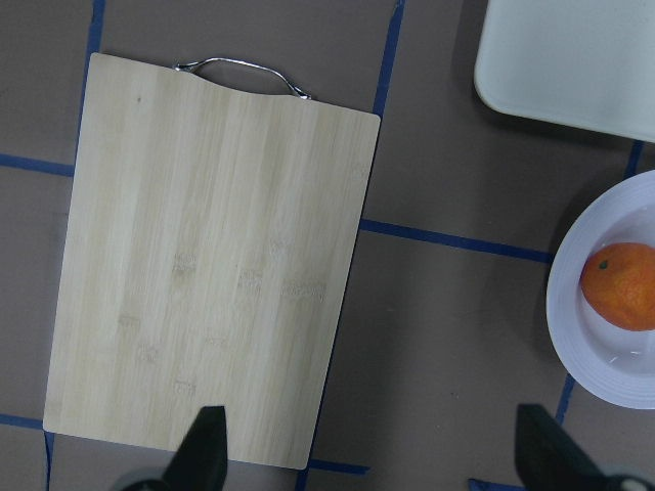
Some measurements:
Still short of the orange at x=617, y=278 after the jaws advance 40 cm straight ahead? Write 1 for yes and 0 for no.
0
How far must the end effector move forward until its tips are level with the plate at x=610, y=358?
27.1 cm
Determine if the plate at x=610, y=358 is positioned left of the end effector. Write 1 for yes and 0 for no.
0
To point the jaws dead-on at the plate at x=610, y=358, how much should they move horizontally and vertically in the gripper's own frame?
24.8 cm right, 7.5 cm down
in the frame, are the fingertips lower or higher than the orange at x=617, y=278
lower
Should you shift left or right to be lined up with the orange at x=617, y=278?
right
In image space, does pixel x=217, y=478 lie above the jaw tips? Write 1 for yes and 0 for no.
0
